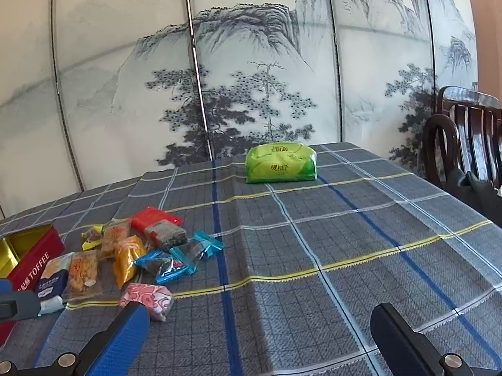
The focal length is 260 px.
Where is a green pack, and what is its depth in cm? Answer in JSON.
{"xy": [281, 162], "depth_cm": 48.2}
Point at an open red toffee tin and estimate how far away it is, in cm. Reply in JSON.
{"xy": [38, 255], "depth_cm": 30.0}
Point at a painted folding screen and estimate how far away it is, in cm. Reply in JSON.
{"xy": [215, 66], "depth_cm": 69.5}
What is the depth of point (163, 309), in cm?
22.9
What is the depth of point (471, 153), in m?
0.882
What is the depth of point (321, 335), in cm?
20.1
